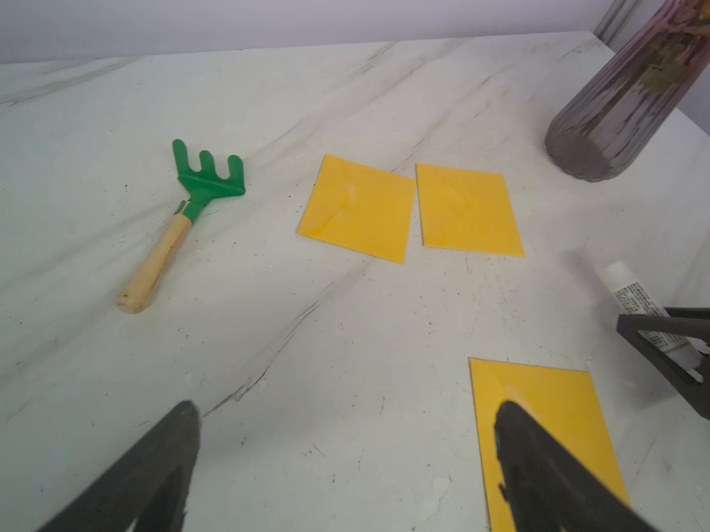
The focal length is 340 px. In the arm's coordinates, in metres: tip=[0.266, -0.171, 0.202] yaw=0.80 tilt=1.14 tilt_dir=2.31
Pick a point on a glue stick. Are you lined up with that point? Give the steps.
Glue stick: pixel (633, 296)
Where the gripper would land if lowered straight down: (318, 475)
Gap right in the image ≈ 0.266 m
Gap up in the image ≈ 0.118 m
Image right, in the arm's axes = (cos(yaw), sin(yaw)) = (cos(0.80), sin(0.80)) = (0.697, 0.717)
Image up, in the arm's axes = (-sin(yaw), cos(yaw)) = (-0.717, 0.697)
Move = gap right · image right + gap up · image up = 0.266 · (0.697, 0.717) + 0.118 · (-0.717, 0.697) = (0.101, 0.273) m
Target = tip + move = (0.266, -0.171) + (0.101, 0.273) = (0.367, 0.102) m
Length of the move = √(0.101² + 0.273²) = 0.291 m
Lined up (within 0.02 m)? 0.291 ≥ 0.02, so no
